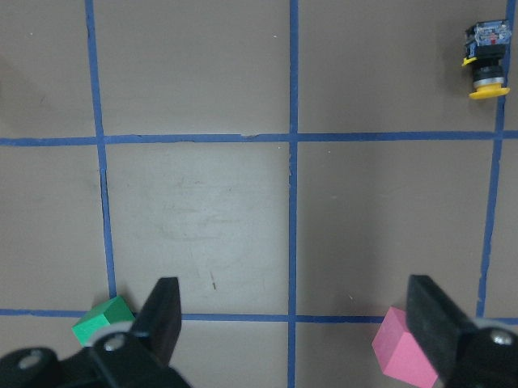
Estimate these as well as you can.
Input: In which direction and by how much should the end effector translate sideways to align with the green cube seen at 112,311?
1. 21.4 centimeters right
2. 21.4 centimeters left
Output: 2. 21.4 centimeters left
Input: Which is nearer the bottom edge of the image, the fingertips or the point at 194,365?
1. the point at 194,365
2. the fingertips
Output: 1. the point at 194,365
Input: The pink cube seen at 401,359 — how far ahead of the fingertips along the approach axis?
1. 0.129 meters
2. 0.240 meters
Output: 2. 0.240 meters
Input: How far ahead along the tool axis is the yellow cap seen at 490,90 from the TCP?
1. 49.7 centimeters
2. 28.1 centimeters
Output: 2. 28.1 centimeters
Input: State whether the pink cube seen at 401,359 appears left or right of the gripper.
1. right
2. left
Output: 1. right
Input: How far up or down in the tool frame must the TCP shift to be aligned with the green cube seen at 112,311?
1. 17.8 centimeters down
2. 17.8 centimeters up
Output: 1. 17.8 centimeters down
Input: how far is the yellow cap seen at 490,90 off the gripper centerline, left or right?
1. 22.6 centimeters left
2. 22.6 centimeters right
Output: 2. 22.6 centimeters right
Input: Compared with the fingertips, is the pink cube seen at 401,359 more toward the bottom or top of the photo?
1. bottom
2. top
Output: 1. bottom
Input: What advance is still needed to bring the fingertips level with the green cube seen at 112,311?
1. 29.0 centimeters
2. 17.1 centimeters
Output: 1. 29.0 centimeters
